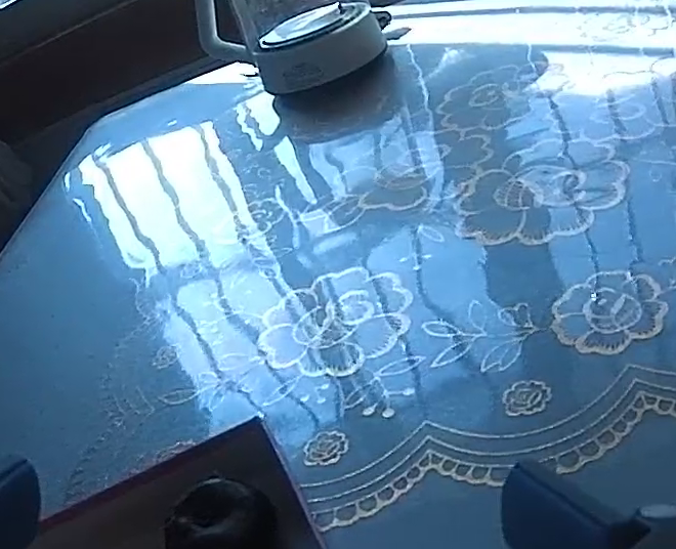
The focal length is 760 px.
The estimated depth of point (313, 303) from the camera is 42.9 cm.
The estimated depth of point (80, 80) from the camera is 134.5 cm.
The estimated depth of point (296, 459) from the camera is 33.0 cm.
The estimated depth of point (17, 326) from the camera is 54.8 cm.
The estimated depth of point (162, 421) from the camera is 38.8 cm.
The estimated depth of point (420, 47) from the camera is 72.5 cm.
